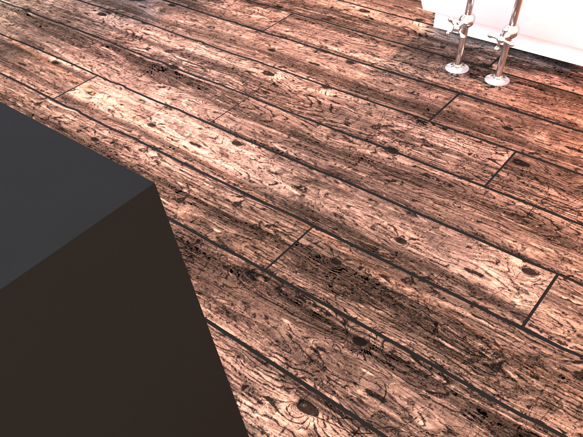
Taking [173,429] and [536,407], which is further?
[536,407]

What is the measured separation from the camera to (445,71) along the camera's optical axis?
2111mm

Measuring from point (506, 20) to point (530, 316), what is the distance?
48.7 inches

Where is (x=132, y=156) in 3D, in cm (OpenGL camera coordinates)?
(-52, 20, -184)

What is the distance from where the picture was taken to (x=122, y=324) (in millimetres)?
520

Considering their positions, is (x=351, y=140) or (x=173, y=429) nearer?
(x=173, y=429)

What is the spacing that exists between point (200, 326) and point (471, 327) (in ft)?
2.79

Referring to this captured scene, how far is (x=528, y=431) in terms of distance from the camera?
1118 millimetres

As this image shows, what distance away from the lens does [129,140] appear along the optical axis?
1899mm

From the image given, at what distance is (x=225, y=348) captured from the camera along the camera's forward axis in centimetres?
129

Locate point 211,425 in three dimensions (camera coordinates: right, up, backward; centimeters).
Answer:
(-12, -31, -81)

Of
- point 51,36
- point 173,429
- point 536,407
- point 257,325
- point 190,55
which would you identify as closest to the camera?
point 173,429

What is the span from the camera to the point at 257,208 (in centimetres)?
162

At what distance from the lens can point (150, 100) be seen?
2078mm

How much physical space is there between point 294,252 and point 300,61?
102 cm

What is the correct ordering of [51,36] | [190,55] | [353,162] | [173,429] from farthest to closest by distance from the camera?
[51,36] → [190,55] → [353,162] → [173,429]

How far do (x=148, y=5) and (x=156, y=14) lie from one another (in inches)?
4.2

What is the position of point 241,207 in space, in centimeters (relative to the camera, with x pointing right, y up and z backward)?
(-15, 3, -163)

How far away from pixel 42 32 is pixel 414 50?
163cm

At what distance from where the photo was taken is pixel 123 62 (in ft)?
7.53

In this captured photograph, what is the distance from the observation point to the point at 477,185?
1640 mm

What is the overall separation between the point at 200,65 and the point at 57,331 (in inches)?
75.8

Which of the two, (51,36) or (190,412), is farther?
(51,36)
